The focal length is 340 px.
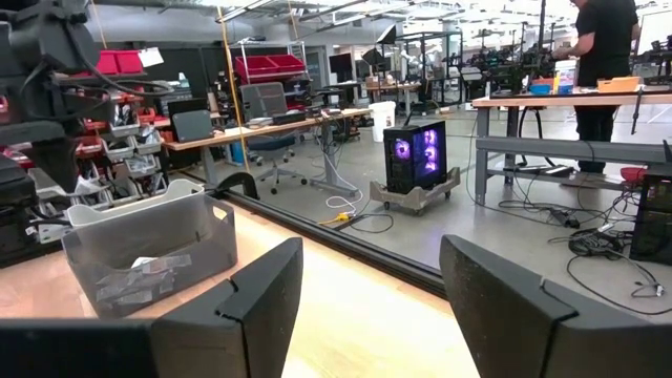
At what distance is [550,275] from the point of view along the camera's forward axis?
1.60m

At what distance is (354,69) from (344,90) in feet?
2.58

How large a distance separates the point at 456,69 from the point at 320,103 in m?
2.13

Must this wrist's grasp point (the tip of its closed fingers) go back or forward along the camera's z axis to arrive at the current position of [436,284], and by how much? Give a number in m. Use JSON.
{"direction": "forward", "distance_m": 0.271}

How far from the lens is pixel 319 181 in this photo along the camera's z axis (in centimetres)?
328.3

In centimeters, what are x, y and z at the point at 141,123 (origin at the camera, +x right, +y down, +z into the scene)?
(-122.3, -42.2, 211.4)

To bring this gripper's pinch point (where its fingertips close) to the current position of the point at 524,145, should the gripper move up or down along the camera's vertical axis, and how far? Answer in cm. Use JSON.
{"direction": "up", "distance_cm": 25.9}

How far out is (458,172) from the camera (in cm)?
272.9

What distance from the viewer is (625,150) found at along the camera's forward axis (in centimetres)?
146.2

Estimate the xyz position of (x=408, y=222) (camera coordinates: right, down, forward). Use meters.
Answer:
(0.492, 0.212, 2.319)

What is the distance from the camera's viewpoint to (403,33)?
4665 millimetres

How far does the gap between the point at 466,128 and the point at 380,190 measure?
7.663 ft

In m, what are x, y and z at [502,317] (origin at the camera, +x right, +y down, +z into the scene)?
(0.036, 0.027, 0.072)

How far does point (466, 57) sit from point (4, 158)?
4.78 meters

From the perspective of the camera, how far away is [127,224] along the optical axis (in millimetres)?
521

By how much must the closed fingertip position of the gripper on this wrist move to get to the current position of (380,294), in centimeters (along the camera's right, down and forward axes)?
(4.1, 10.2, 28.7)

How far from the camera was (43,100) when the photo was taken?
422 millimetres

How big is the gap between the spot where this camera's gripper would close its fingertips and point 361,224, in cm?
226.7

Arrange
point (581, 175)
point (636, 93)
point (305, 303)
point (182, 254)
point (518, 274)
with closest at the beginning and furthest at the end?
point (518, 274) < point (305, 303) < point (182, 254) < point (636, 93) < point (581, 175)

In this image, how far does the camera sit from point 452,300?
0.316 feet

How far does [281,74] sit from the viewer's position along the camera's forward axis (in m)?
3.47

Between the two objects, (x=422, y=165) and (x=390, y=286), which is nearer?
(x=390, y=286)

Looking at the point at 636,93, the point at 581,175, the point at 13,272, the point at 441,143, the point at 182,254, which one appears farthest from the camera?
the point at 441,143

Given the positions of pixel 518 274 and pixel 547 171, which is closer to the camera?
pixel 518 274

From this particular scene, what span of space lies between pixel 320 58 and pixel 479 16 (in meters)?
2.10

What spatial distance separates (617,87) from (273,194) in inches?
99.74
